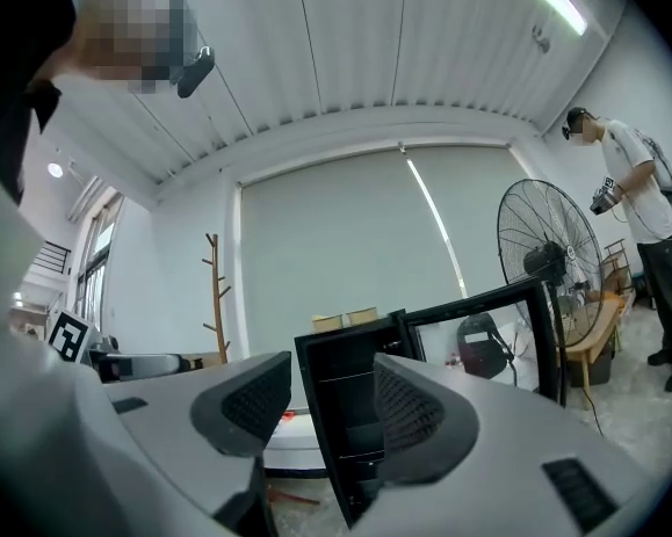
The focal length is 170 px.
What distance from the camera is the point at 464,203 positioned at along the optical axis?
1.36m

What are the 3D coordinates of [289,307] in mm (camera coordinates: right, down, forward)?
(-344, 293, 1255)

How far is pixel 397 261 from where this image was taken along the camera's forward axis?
128.2cm

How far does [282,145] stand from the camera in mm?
1411

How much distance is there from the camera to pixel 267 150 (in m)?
1.41

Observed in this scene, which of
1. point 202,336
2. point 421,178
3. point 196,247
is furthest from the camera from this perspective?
point 421,178

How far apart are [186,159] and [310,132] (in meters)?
1.36

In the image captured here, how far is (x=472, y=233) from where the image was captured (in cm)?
128.6

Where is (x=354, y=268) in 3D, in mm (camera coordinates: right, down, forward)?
(138, 0, 1291)

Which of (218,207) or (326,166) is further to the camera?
(326,166)

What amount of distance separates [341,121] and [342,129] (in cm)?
10.2

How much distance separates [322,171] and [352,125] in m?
0.53

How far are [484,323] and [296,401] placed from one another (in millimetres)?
1311

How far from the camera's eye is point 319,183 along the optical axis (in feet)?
4.93

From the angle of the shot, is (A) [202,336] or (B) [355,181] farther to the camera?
(B) [355,181]

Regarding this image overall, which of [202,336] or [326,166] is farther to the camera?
[326,166]

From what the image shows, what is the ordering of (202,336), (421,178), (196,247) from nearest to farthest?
1. (202,336)
2. (196,247)
3. (421,178)

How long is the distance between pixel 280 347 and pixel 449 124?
2.68 meters

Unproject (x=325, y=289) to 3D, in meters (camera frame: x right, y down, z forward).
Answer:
(-0.076, 0.153, 1.270)

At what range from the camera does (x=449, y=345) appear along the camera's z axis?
398 mm

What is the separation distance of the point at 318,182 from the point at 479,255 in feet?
5.09

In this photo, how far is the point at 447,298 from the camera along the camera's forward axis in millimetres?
1188

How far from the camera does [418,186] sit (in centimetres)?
142.7
